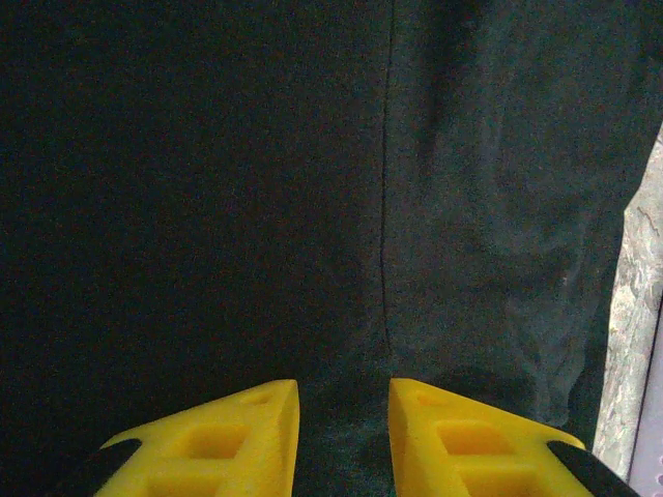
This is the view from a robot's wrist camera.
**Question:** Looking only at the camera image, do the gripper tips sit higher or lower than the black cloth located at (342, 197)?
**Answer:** lower

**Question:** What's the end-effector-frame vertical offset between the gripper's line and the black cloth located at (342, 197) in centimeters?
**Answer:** up by 3.9cm

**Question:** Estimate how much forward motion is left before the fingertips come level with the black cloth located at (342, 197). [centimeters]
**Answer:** approx. 3.1cm

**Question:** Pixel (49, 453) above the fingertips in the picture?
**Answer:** no

